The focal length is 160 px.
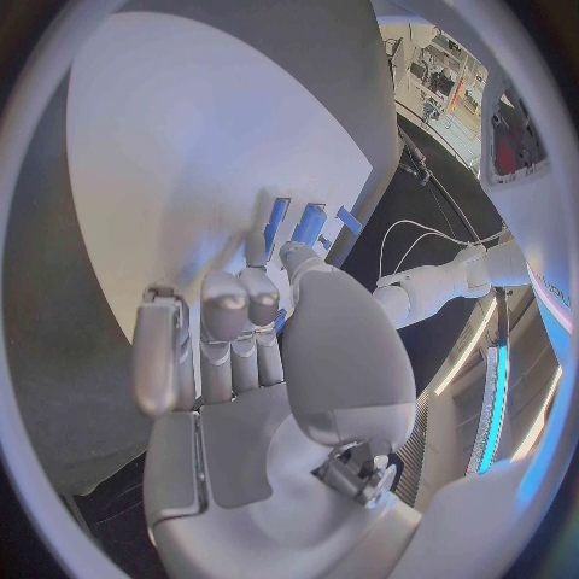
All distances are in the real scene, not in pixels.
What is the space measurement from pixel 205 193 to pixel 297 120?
0.076 m

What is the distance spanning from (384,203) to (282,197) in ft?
2.262

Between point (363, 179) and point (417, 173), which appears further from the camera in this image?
point (417, 173)

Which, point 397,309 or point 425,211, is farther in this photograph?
point 425,211

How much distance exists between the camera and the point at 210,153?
2.65 inches

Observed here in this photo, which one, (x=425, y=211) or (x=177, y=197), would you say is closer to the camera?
(x=177, y=197)

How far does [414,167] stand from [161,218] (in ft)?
2.784

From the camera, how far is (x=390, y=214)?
594mm

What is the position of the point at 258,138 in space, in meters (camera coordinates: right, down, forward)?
(-0.015, -0.073, 0.081)

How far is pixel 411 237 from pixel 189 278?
0.797 m

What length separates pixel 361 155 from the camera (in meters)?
0.197

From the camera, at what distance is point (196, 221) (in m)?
0.085

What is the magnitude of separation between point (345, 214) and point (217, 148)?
21.4 cm

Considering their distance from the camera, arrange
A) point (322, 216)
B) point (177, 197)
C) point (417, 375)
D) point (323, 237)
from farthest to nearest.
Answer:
point (417, 375) > point (323, 237) > point (322, 216) > point (177, 197)

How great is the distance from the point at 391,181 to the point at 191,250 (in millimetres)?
798

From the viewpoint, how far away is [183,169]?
0.203 ft

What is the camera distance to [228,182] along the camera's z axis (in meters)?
0.086

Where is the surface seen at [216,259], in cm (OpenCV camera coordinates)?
(-5.2, -1.8, 11.7)

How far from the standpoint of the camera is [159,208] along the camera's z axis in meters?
0.063

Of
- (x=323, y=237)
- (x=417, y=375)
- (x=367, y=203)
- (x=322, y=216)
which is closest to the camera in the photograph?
(x=322, y=216)

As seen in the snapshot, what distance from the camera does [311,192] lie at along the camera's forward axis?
0.530 feet

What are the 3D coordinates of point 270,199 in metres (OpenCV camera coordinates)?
(-0.011, -0.057, 0.123)

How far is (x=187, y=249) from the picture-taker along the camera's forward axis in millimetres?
91
